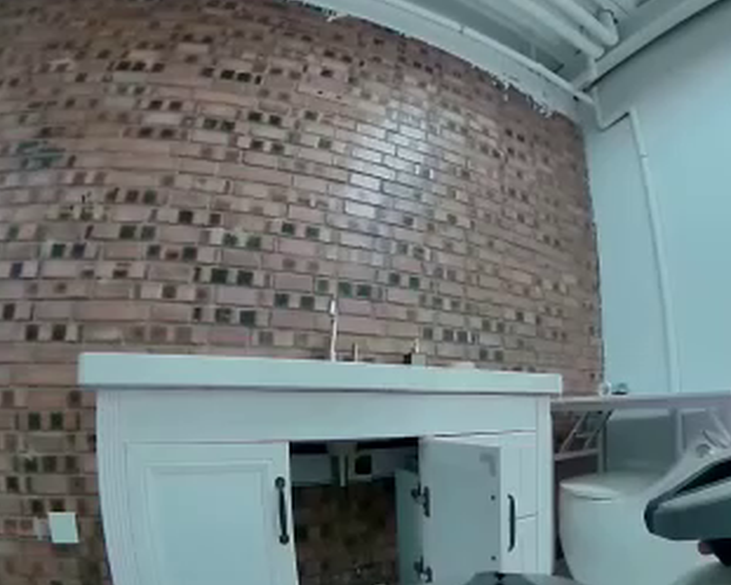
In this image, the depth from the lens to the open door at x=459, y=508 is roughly 0.515 m.
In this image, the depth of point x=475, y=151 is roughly 1.630 m.
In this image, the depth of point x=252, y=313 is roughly 1.146 m.
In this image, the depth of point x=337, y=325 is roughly 1.207 m.
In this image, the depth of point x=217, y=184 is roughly 1.236 m.
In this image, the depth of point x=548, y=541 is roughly 0.671 m.
